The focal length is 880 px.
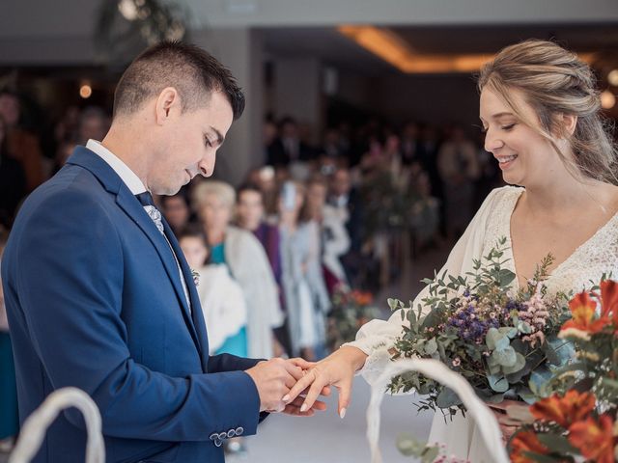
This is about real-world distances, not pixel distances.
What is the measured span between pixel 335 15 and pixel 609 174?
22.8ft

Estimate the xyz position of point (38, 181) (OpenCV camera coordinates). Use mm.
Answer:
(-2199, -404, 7172)

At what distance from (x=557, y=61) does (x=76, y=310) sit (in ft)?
4.00

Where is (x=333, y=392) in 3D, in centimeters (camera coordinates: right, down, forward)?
(18, 117, 644)

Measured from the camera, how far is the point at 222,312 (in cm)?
473

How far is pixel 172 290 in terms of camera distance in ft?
5.48

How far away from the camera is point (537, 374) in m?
1.68

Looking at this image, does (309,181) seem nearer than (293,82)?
Yes

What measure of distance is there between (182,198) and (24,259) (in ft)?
14.9

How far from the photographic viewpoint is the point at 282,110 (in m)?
13.8

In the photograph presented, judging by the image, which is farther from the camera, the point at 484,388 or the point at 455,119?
the point at 455,119

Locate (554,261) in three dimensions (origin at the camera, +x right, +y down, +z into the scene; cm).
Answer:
(57, 7, 205)

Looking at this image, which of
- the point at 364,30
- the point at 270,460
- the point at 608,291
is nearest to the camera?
the point at 608,291

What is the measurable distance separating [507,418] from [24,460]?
36.8 inches

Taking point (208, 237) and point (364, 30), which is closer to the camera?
point (208, 237)

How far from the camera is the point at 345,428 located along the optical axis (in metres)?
5.31

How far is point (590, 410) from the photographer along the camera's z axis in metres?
1.18

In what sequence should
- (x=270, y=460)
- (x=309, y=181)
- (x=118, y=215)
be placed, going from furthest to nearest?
(x=309, y=181), (x=270, y=460), (x=118, y=215)

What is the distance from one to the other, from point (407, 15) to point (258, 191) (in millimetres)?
3491

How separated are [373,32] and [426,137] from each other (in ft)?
6.61

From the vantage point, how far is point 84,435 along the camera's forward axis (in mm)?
1599

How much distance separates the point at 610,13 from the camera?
8406 millimetres

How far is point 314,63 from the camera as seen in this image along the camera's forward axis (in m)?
13.6
